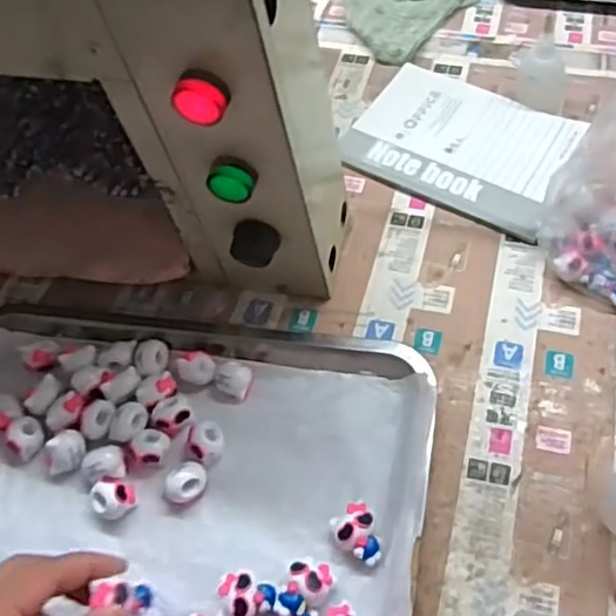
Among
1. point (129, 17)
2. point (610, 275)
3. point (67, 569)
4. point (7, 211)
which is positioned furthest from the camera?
point (7, 211)

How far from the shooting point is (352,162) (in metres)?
0.595

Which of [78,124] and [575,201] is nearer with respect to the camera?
[575,201]

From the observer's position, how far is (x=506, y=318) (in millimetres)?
508

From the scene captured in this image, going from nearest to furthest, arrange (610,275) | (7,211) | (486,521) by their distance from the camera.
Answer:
(486,521)
(610,275)
(7,211)

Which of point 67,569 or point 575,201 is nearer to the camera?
point 67,569

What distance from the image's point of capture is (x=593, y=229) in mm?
510

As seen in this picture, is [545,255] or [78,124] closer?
[545,255]

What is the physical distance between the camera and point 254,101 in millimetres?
375

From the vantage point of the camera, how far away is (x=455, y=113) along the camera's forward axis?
0.610m

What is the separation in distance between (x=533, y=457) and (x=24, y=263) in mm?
429

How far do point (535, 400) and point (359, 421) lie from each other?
4.78 inches

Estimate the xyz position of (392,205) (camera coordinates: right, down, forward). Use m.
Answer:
(0.072, -0.086, 0.574)

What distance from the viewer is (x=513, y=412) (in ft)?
1.560

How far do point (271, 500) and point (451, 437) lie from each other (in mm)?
122

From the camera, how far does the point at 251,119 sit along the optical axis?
38.8cm

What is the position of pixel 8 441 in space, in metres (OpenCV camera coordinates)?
(-0.188, 0.081, 0.503)

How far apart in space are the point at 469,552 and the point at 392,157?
0.316 meters

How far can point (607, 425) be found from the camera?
460 mm

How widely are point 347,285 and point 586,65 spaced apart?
0.331 meters

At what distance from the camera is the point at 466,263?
53.8 centimetres

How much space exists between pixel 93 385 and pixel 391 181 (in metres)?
0.274

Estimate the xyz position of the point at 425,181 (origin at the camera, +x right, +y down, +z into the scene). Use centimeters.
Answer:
(10.0, -10.8, 57.5)
